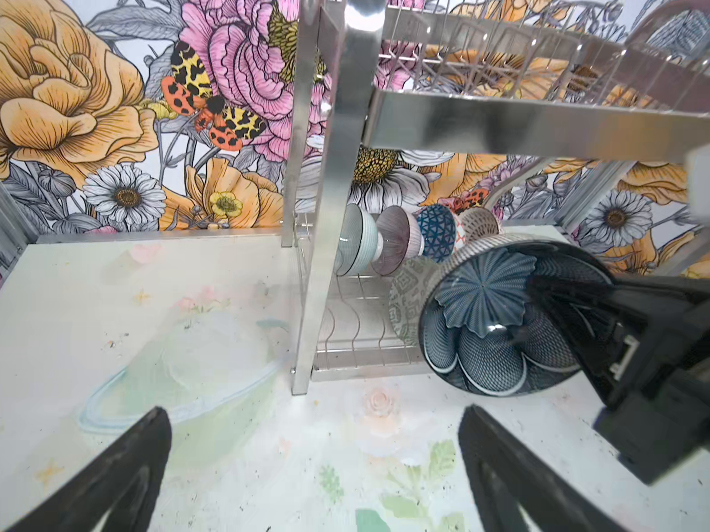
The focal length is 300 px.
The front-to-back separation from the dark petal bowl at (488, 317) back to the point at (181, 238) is 30 centimeters.
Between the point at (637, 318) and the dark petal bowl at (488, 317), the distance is 9 centimeters.
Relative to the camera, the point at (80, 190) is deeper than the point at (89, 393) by 11 centimeters.
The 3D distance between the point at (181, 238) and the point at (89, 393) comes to 29 centimeters.
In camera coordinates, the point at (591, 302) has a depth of 19 centimeters.
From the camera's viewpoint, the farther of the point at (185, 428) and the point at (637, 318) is the point at (185, 428).
